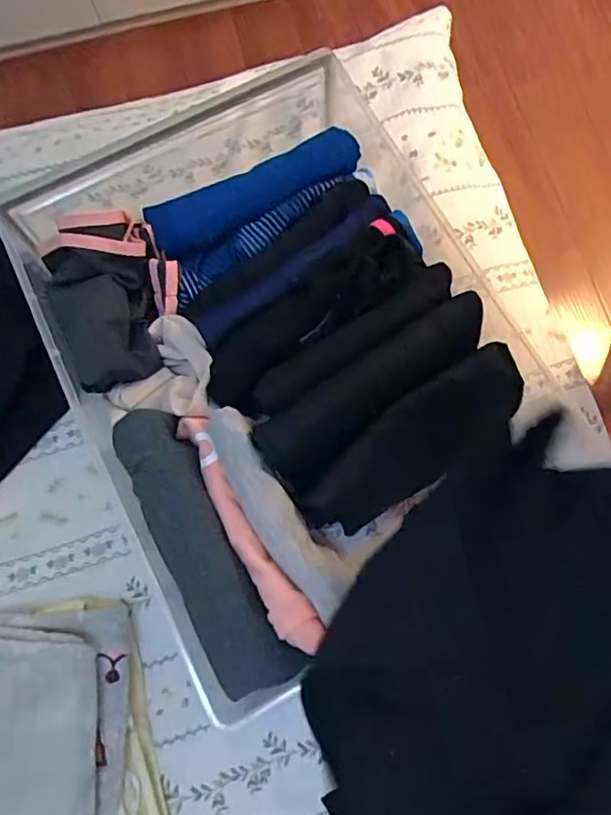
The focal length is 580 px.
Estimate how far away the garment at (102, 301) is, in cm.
49.2
